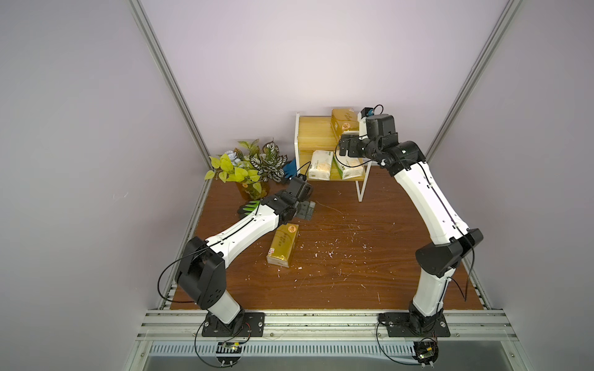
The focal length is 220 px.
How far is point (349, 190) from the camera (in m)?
1.12
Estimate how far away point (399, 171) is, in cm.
51.7
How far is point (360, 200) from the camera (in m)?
1.06
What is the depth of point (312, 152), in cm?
99.4
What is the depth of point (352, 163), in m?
0.93
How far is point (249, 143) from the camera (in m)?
1.00
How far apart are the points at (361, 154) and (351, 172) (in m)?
0.25
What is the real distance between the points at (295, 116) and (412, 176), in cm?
56.0
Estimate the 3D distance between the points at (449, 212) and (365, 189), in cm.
51.9
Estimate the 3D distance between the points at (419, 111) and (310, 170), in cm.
58.3
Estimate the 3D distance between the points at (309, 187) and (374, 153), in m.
0.21
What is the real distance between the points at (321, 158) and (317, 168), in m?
0.06
